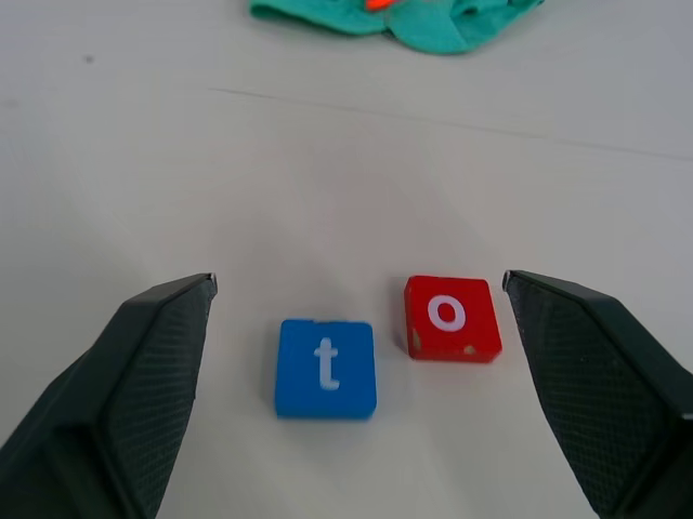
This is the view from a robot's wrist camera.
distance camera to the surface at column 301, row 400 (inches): 5.1
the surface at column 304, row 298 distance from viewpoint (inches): 6.4
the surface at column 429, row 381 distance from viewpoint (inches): 5.7
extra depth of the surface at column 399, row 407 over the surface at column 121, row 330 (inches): 2.8
